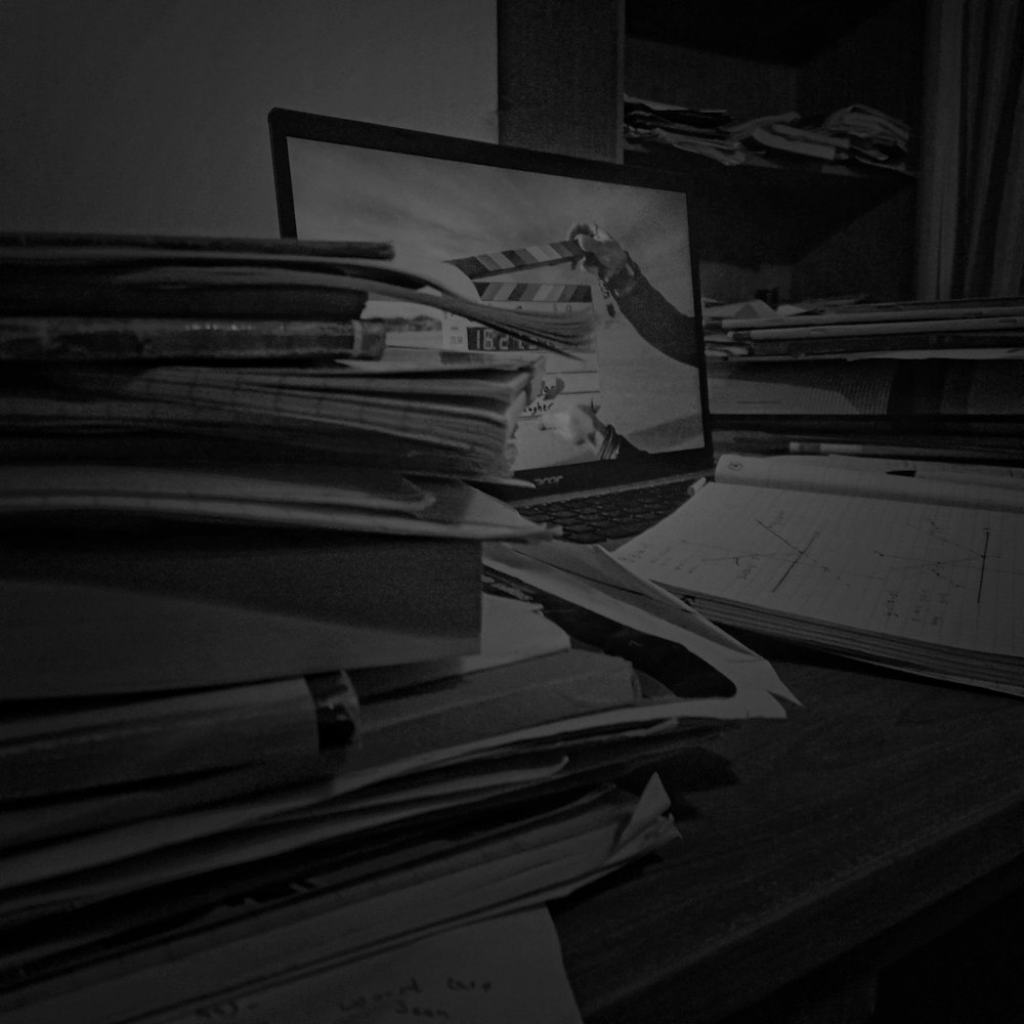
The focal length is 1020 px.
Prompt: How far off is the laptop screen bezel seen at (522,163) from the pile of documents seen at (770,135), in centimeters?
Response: 49.2

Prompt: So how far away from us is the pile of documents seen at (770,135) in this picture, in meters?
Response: 1.124

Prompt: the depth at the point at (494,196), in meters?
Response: 0.738

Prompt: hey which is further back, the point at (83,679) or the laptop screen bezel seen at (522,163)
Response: laptop screen bezel seen at (522,163)

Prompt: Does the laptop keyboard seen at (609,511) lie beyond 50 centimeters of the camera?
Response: Yes.

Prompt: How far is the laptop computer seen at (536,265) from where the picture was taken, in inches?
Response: 29.7

